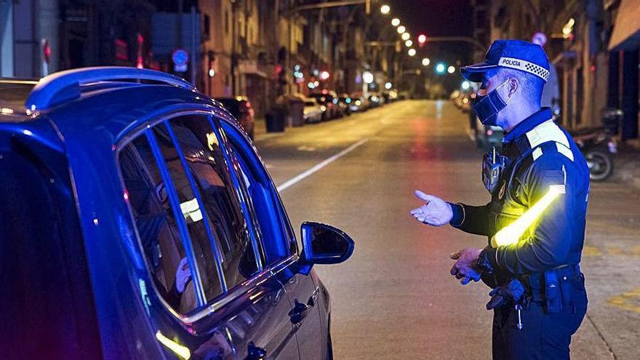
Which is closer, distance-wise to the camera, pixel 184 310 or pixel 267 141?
pixel 184 310

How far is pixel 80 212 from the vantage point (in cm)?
226

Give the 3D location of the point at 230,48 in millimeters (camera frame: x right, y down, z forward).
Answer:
(-4981, -7300, 58062)

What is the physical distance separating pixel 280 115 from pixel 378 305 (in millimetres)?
38025

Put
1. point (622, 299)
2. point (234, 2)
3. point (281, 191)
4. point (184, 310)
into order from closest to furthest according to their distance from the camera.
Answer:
point (184, 310) < point (622, 299) < point (281, 191) < point (234, 2)

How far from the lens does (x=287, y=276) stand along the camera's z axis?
3.86 m

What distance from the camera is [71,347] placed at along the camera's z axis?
223cm

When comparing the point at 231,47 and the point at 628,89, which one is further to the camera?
the point at 231,47

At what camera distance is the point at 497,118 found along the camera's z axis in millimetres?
3879

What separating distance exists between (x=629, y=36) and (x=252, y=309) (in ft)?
89.4

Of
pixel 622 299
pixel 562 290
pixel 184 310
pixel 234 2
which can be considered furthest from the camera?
pixel 234 2

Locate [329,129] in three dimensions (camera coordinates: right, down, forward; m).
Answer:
(0.48, -2.44, 50.84)

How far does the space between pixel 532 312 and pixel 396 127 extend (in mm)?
48773

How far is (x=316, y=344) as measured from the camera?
159 inches

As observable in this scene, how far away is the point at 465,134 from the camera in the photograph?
4353cm

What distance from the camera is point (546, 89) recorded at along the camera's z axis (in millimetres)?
31031

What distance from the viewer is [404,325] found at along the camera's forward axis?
7.90 metres

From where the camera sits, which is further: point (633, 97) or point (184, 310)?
point (633, 97)

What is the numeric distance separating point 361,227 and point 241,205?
9.68 m

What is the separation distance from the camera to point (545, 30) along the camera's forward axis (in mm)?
57312

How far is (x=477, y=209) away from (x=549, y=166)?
678 mm

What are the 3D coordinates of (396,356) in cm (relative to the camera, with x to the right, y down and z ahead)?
(51, 118, 698)

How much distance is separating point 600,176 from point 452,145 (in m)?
14.5
